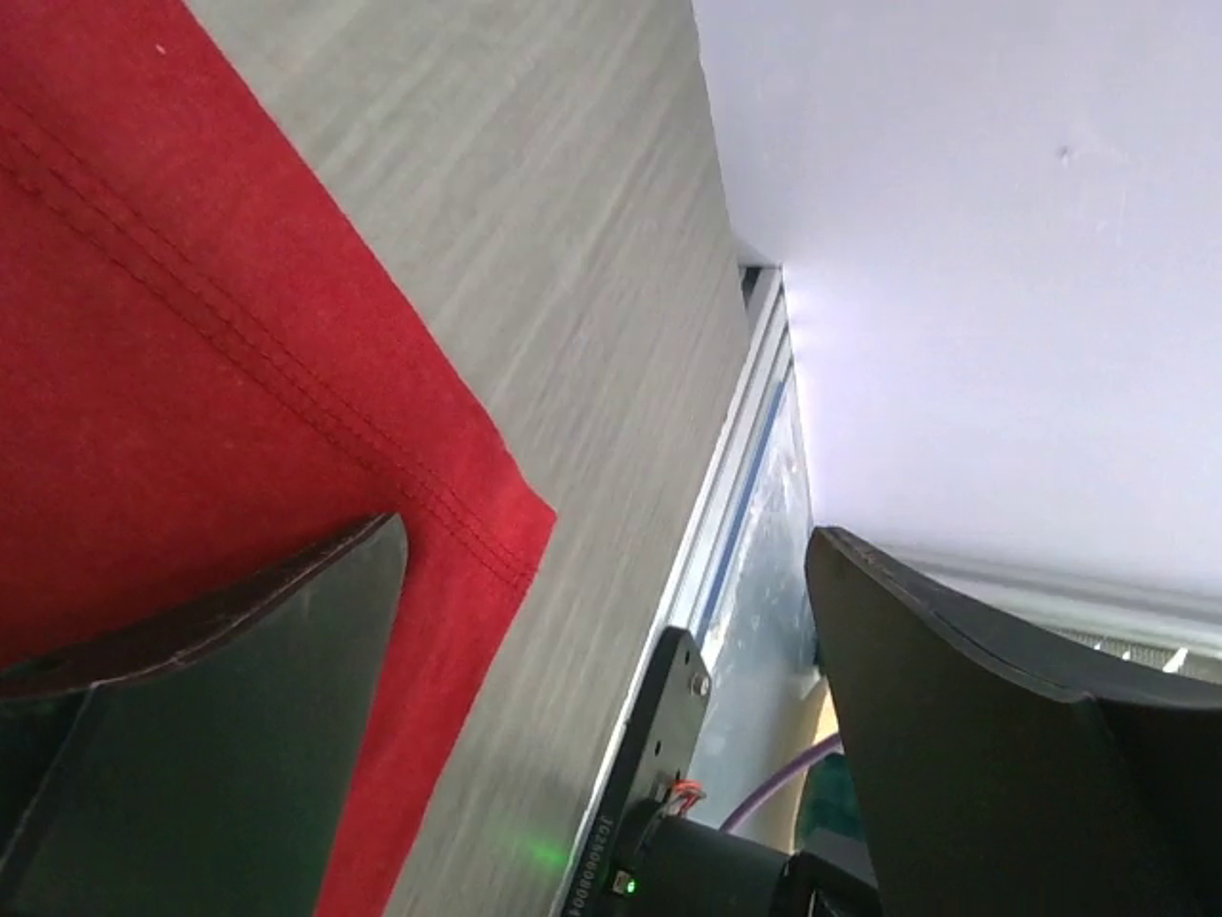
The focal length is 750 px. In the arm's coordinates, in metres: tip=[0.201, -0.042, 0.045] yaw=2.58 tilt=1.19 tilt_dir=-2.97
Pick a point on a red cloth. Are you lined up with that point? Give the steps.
Red cloth: pixel (226, 390)
Spot straight below the gripper: (436, 518)
Offset right in the picture: about -0.050 m
Offset up in the picture: about 0.034 m
Picture right, in the arm's axes = (cos(yaw), sin(yaw)) = (cos(2.58), sin(2.58)) = (-0.846, 0.533)
Picture up, in the arm's axes = (-sin(yaw), cos(yaw)) = (-0.533, -0.846)
Move = offset right * picture right + offset up * picture up = -0.050 * (-0.846, 0.533) + 0.034 * (-0.533, -0.846) = (0.024, -0.055) m
Target = tip + move = (0.201, -0.042) + (0.024, -0.055) = (0.225, -0.097) m
Distance to move = sqrt(0.024^2 + (-0.055)^2) = 0.060 m
Lined up (within 0.02 m)? 0.060 >= 0.02, so no
